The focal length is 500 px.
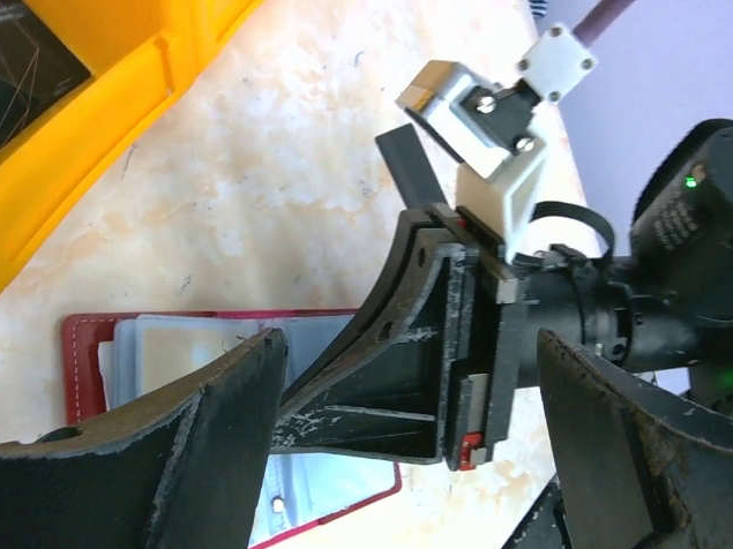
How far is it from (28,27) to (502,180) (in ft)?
0.592

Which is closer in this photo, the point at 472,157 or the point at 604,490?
the point at 604,490

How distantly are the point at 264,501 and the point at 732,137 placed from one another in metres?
0.236

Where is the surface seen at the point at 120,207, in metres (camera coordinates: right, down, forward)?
(-0.099, -0.027, 0.209)

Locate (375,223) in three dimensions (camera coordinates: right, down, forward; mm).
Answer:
(7, -33, 322)

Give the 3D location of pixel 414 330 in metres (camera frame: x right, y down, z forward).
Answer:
(0.019, 0.021, 0.191)

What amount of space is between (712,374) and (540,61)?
0.552 ft

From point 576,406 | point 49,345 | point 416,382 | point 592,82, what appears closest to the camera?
point 576,406

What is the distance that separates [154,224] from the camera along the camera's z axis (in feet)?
0.714

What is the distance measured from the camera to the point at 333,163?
0.306 metres

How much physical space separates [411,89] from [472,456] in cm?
14.7

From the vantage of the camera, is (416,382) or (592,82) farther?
(592,82)

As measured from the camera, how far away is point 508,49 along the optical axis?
56.5 cm

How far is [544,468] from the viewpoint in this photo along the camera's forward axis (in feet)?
1.358

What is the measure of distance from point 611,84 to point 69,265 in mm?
719

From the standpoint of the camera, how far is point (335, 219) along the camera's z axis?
29.7cm

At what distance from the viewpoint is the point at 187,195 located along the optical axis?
0.232 metres

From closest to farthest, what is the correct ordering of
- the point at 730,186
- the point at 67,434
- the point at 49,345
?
the point at 67,434
the point at 730,186
the point at 49,345

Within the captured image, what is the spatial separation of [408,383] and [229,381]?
0.383 ft

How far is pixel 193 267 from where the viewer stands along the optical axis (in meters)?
0.226

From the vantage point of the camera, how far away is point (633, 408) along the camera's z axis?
3.25 inches

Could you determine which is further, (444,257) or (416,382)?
(416,382)

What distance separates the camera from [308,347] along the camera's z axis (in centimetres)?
25.2
